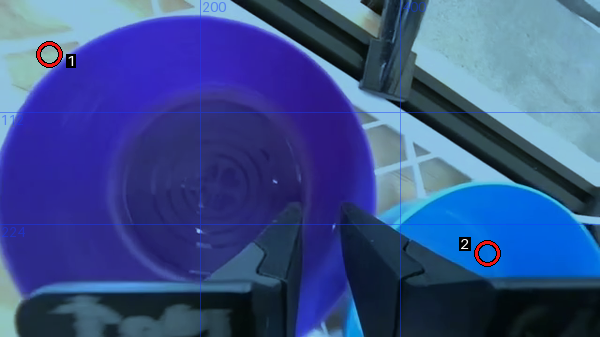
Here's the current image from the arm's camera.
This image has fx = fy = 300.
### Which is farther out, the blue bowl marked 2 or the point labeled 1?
the blue bowl marked 2

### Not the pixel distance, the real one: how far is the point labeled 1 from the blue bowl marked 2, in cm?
23.7 centimetres

